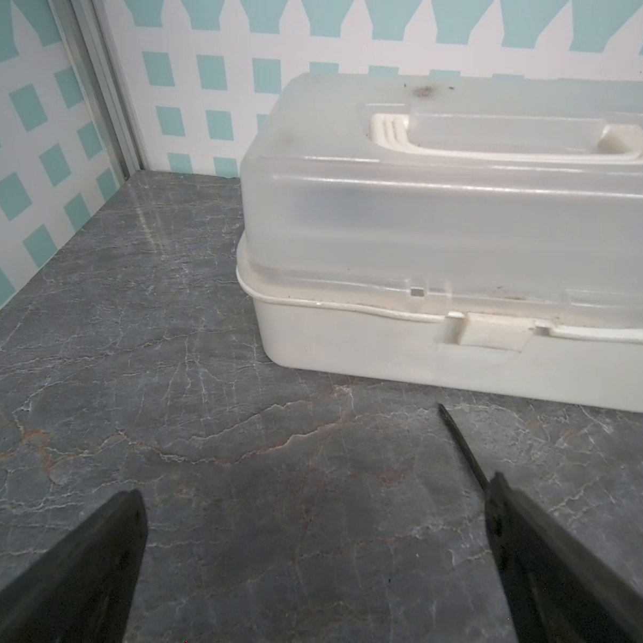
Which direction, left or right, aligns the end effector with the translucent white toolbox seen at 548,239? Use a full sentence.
Horizontally, the translucent white toolbox seen at 548,239 is offset from the gripper to the right.
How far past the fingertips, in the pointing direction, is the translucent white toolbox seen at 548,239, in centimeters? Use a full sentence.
The forward offset of the translucent white toolbox seen at 548,239 from the gripper's fingertips along the approach axis is 8.5 cm.
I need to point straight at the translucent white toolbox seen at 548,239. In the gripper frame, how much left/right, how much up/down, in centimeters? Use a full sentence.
In the end effector's frame, pointing the fingers straight at the translucent white toolbox seen at 548,239 calls for a shift of 9.9 cm to the right and 4.6 cm up.
